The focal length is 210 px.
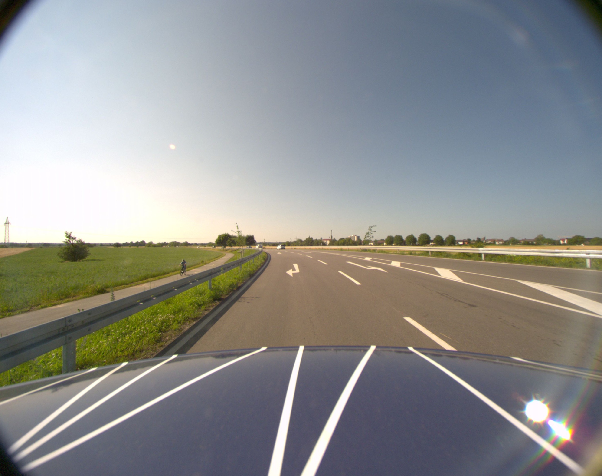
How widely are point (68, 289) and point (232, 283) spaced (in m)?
12.4

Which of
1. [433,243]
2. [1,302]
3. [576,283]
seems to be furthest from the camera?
[433,243]

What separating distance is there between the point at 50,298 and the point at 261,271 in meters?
11.8

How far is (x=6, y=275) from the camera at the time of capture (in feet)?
67.2

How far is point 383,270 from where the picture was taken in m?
10.7

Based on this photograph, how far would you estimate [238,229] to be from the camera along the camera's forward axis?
32871 mm

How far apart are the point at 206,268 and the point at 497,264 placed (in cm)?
3161

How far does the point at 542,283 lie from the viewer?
696 cm

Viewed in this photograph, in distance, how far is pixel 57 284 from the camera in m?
14.6

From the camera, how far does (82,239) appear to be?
48.3 metres

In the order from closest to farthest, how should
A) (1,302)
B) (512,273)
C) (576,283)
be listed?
(576,283) < (512,273) < (1,302)

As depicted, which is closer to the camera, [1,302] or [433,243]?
[1,302]

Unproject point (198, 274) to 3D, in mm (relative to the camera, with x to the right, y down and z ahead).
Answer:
(-11624, 3788, 23652)

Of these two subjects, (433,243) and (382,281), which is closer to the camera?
(382,281)

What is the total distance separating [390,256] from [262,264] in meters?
11.1

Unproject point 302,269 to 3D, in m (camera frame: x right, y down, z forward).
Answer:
(0.02, 1.65, 12.06)

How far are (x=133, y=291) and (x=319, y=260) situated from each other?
1323 centimetres

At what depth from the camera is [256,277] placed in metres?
9.98

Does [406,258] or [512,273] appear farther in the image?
[406,258]

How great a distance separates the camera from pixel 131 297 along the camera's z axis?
12.4 meters

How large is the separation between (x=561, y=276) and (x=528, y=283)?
2.62m

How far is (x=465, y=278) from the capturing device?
8.00 meters

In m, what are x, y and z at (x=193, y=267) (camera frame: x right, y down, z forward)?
(-16.44, 4.03, 31.93)
